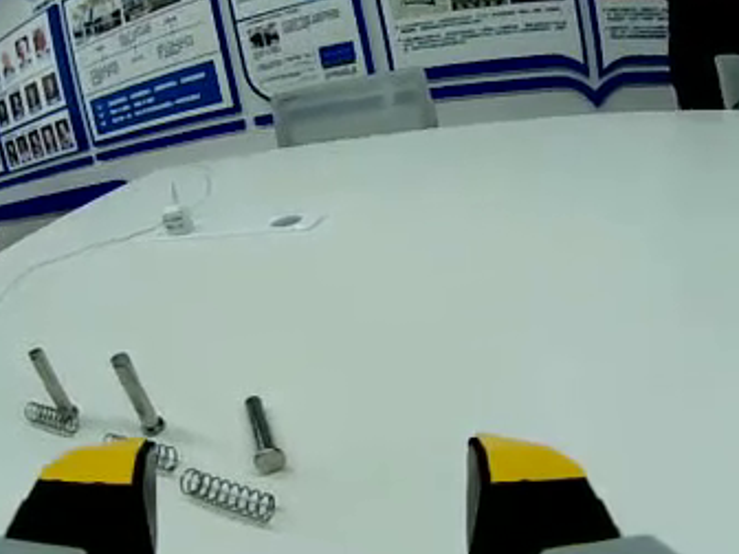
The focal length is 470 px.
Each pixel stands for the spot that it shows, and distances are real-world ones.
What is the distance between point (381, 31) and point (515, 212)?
1833 mm

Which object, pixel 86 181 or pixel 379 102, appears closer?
pixel 379 102

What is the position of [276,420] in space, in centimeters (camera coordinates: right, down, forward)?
(-5.5, 8.9, 26.9)

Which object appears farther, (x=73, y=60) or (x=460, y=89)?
(x=73, y=60)

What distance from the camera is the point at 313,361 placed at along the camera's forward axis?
0.32m

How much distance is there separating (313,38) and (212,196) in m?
1.60

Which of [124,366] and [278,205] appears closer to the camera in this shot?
[124,366]

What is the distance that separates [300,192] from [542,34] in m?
1.73

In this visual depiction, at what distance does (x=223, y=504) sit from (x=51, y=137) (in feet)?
11.28

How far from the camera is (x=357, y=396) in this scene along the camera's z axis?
0.28m

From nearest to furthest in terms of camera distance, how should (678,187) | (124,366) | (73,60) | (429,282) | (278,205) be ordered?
(124,366) < (429,282) < (678,187) < (278,205) < (73,60)

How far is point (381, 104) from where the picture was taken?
1.17 meters

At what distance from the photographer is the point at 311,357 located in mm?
326

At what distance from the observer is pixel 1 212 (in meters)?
3.15

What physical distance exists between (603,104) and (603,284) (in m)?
2.02

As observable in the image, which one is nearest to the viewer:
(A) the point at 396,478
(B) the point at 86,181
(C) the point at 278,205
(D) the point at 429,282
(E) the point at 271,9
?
(A) the point at 396,478

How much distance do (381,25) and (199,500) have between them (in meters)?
2.19

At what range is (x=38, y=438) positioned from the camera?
0.847 ft

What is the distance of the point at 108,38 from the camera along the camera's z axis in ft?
7.24

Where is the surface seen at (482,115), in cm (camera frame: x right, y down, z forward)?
(56.0, -76.0, 208.9)

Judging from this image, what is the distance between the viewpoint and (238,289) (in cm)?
44.4

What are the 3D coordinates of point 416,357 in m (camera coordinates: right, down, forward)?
(0.032, 0.054, 0.308)

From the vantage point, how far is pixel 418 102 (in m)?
1.17
